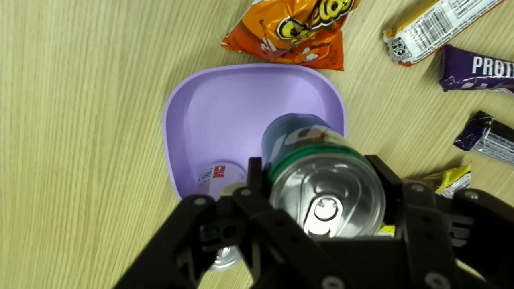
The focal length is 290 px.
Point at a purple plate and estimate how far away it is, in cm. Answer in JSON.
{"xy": [225, 103], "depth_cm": 30.9}
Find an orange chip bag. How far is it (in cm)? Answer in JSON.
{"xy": [286, 31], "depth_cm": 22.9}
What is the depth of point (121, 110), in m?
0.311
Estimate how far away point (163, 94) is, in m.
0.305
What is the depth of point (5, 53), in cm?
28.5
